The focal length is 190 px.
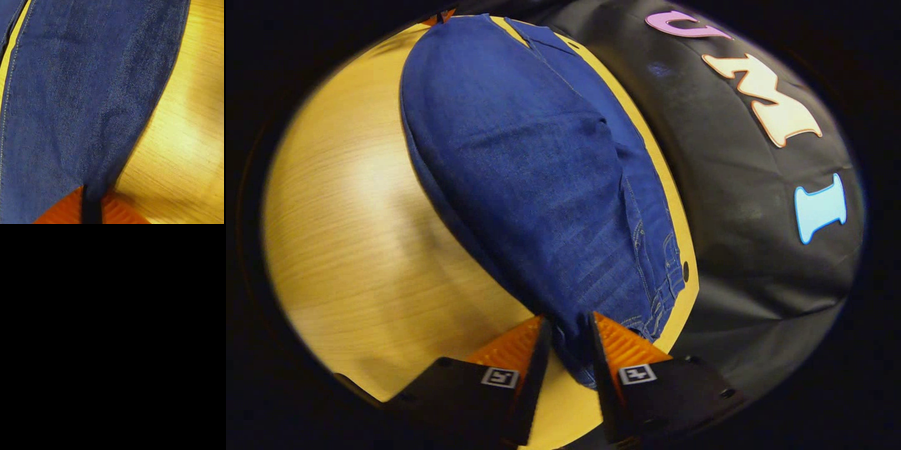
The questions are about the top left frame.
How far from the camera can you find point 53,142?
0.160 meters

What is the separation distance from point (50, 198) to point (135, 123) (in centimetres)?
12.1

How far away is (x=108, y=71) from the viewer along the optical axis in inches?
5.29

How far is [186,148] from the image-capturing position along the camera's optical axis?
0.107 metres

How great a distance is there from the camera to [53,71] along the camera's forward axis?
163 millimetres

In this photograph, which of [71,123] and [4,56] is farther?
[4,56]

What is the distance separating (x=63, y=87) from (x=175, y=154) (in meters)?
0.108

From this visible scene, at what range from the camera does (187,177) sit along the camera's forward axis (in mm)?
105

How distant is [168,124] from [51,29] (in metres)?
0.151

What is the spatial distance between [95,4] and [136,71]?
0.087 meters

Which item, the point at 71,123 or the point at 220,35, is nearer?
the point at 220,35

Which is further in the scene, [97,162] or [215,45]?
[97,162]

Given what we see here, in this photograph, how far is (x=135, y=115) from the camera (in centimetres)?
12.4

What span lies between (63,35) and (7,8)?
19.3cm

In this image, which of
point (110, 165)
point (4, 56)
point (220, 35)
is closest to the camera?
point (220, 35)

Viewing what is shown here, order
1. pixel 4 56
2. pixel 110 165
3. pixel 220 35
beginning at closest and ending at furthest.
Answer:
1. pixel 220 35
2. pixel 110 165
3. pixel 4 56

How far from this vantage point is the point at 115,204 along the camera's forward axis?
0.361 ft

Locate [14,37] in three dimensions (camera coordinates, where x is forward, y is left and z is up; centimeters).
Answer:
(21.6, 13.2, 11.8)

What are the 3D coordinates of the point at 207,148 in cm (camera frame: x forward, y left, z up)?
(10.0, -5.7, -2.4)

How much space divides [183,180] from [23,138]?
159 mm

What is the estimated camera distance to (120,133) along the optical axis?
128 millimetres

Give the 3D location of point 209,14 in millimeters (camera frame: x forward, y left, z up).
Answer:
(98, -66, 74)

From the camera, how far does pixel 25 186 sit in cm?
17.9
